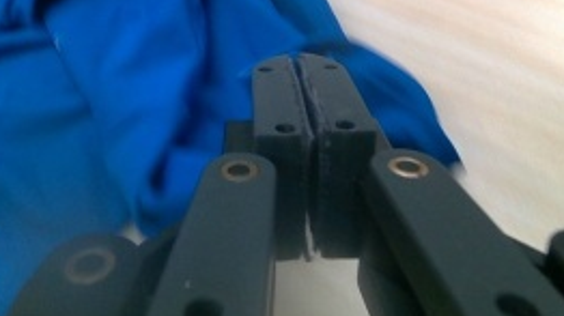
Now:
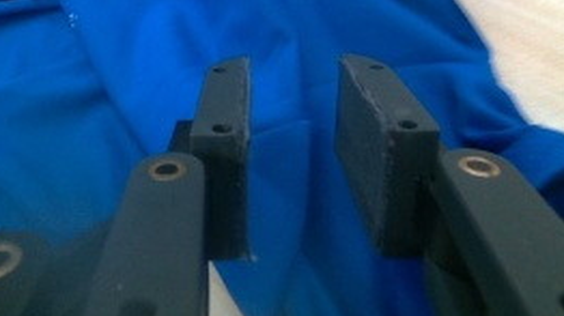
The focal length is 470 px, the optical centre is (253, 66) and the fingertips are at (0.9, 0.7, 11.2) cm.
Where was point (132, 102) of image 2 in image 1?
[111, 115]
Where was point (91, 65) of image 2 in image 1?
[77, 86]
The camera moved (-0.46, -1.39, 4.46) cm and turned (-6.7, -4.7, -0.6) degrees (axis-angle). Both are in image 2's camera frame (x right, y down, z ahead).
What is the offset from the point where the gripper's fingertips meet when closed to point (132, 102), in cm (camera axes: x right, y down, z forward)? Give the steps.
Match in image 1: (111, 115)
Lens distortion: small
Corrected for the turn = (111, 115) rotated by (6.7, 4.7, 0.6) degrees = (153, 58)
Shift in y = 58 − 102 = -44 px
Pixels from centre = 58 − 66 = -8 px
Depth = (focal length × move down − pixels from centre × move ahead) ÷ shift = (470 × (-1.39) − (-8) × 4.46) ÷ (-44) = (-653.3 − (-35.68)) ÷ (-44) = -617.62 ÷ (-44) = 14.0 cm
Right of the camera = (x − centre x) × depth ÷ focal length = (132 − 253) × 14.0 ÷ 470 = -3.6 cm
Down from the camera = (y − centre y) × depth ÷ focal length = (102 − 66) × 14.0 ÷ 470 = 1.1 cm
From the fingertips = (right, down, depth) − fingertips = (-3.6, 1.1, 14.0) − (0.9, 0.7, 11.2) = (-4.5, 0.4, 2.8) cm
Between the fingers? no
